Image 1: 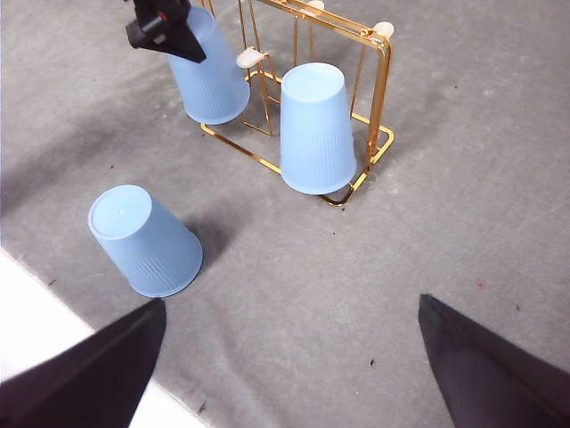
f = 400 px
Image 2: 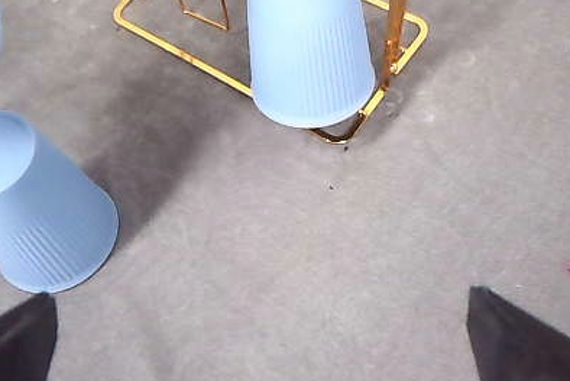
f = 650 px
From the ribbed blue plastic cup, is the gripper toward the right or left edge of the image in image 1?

right

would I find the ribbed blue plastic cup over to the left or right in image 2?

left

